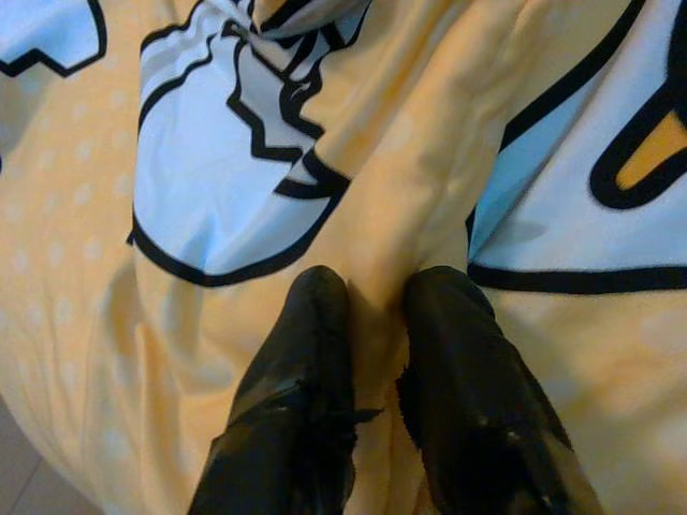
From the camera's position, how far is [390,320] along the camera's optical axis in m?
0.10

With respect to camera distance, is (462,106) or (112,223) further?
(112,223)

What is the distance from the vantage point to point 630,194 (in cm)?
10.5

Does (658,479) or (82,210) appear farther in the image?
(82,210)

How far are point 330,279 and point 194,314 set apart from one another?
70mm

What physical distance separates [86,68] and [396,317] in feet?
0.74

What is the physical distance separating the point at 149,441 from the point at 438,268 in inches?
4.23

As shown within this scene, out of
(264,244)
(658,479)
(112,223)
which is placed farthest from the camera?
(112,223)

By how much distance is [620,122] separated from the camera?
0.11 meters

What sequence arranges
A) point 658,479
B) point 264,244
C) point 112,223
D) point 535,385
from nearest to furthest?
point 535,385 → point 658,479 → point 264,244 → point 112,223

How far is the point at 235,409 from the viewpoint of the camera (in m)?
0.07

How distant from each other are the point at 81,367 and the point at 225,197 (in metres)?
0.09

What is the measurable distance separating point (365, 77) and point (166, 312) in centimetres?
10.0

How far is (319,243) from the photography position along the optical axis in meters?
0.12

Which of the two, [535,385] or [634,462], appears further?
[634,462]

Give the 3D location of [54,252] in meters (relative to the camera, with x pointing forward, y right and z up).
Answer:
(0.190, -0.126, 0.001)

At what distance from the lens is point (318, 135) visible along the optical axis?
0.14 m

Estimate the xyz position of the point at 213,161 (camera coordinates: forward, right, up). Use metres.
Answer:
(0.160, -0.047, 0.034)

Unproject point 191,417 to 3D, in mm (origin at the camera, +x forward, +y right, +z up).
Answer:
(137, -47, -52)

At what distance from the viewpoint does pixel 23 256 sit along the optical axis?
0.654ft

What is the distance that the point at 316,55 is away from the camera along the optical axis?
6.21 inches

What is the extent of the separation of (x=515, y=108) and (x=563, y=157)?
0.02 m

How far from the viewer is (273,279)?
5.22 inches
